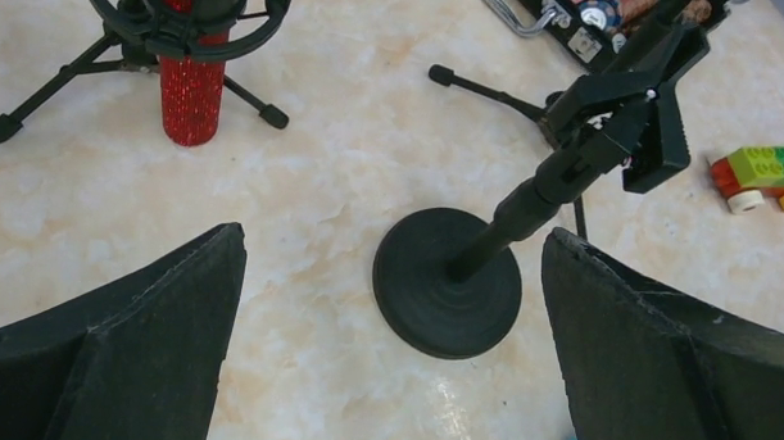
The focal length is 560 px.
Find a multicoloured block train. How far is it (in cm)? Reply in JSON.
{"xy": [780, 172], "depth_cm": 48.0}
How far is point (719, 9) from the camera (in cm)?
60.5
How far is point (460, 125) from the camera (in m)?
0.480
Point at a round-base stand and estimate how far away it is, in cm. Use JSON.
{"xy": [452, 316], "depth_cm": 37.7}
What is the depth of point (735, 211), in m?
0.501
